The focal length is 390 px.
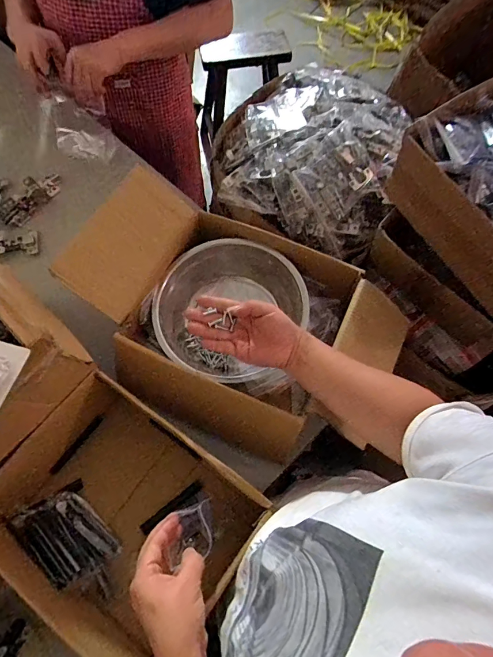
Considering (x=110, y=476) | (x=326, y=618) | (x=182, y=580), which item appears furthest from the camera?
(x=110, y=476)

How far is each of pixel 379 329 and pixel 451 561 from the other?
430mm

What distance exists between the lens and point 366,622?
255mm

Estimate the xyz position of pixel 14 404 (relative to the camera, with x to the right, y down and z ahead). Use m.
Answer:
(-0.283, 0.093, 0.477)

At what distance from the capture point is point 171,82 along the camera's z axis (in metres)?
0.965

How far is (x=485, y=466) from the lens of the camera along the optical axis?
28.9 cm

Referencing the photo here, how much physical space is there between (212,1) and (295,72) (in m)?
0.225

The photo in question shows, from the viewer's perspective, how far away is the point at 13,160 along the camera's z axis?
0.897 m

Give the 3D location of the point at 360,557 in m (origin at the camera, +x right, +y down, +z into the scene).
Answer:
(0.084, 0.168, 0.286)

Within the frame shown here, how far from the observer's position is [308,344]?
0.523 meters

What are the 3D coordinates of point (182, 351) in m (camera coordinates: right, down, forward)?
(-0.110, 0.039, 0.673)

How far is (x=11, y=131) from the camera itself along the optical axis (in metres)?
0.920

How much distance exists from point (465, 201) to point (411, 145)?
4.48 inches

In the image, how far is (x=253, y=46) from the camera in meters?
1.702

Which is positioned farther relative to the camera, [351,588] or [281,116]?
[281,116]

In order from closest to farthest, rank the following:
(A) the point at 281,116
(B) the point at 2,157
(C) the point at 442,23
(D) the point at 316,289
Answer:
1. (D) the point at 316,289
2. (A) the point at 281,116
3. (B) the point at 2,157
4. (C) the point at 442,23

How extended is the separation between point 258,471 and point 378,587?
36.6cm

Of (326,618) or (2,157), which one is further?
(2,157)

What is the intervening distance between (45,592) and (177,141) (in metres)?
1.056

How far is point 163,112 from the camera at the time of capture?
1.010 metres

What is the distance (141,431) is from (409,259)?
53.9 centimetres

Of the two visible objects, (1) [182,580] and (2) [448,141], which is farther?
(2) [448,141]

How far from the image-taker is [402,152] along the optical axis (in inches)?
24.22
